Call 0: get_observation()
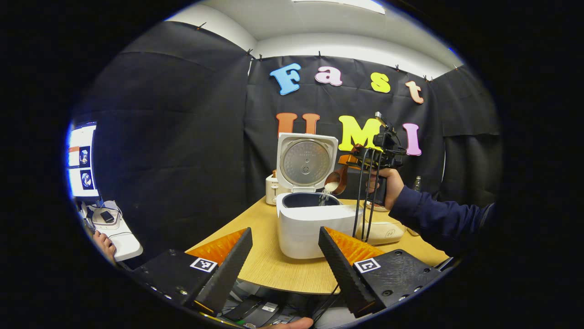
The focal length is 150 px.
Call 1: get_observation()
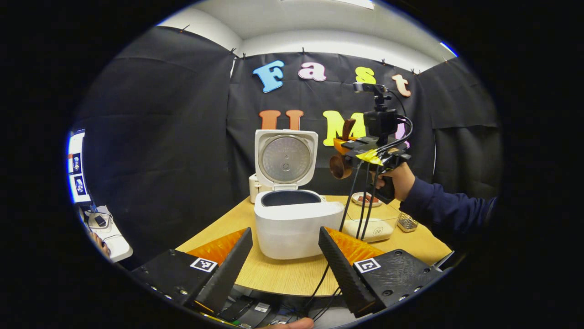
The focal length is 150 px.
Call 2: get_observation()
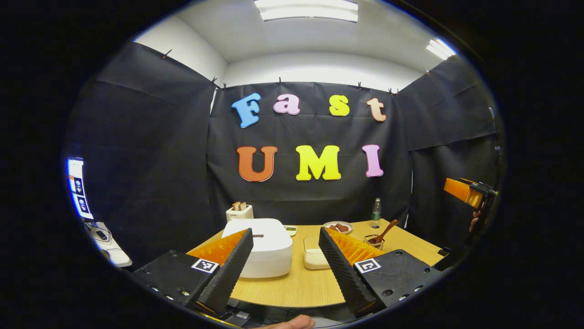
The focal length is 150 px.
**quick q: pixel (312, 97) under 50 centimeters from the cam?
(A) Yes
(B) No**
B

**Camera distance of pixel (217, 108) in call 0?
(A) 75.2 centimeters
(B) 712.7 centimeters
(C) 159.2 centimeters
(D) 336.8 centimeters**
A

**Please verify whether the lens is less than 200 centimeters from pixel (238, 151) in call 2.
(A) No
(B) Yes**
B

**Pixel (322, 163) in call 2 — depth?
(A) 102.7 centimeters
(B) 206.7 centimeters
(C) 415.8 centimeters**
A

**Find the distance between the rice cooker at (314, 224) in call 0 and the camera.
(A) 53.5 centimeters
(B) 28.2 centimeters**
B

